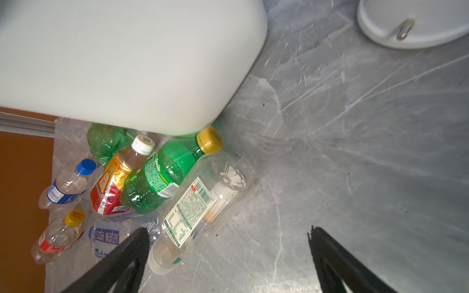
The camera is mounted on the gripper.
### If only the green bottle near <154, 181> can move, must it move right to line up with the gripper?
yes

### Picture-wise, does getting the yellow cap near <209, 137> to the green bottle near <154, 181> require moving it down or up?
down

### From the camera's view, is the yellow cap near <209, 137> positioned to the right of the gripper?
no

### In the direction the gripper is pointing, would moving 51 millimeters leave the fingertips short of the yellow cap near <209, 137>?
yes

